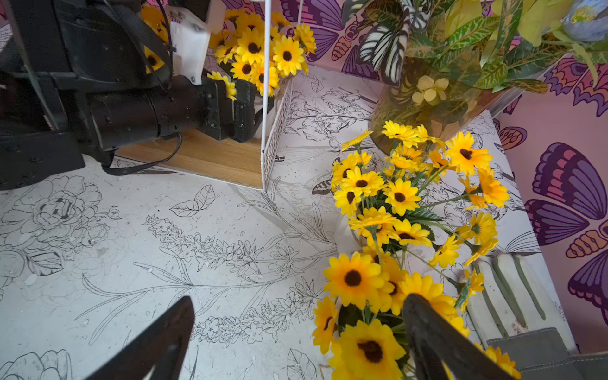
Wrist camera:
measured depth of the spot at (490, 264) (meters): 0.335
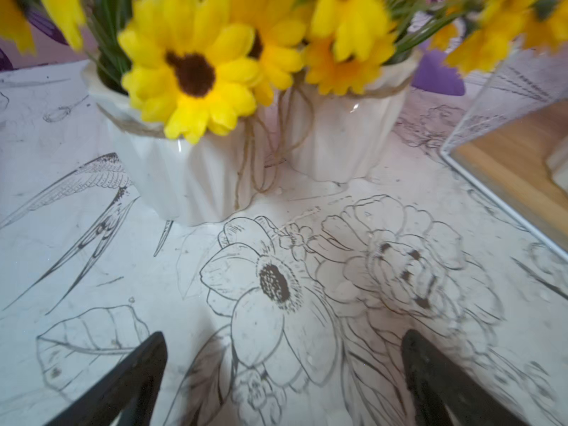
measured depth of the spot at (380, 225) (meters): 0.167
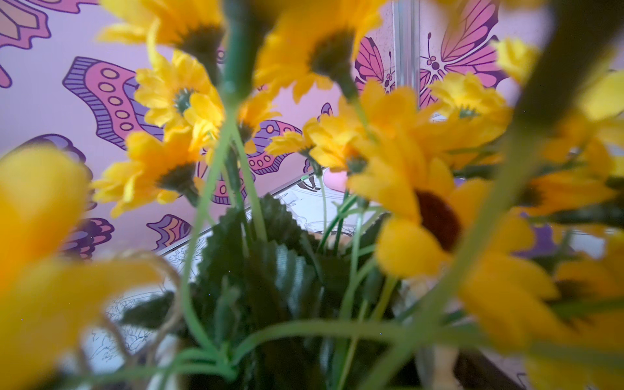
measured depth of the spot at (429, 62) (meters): 0.423
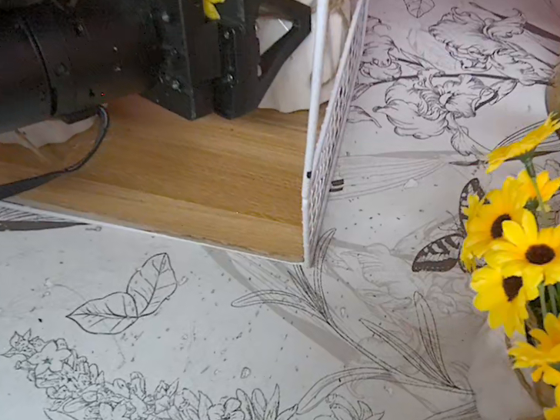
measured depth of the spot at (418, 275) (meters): 0.341
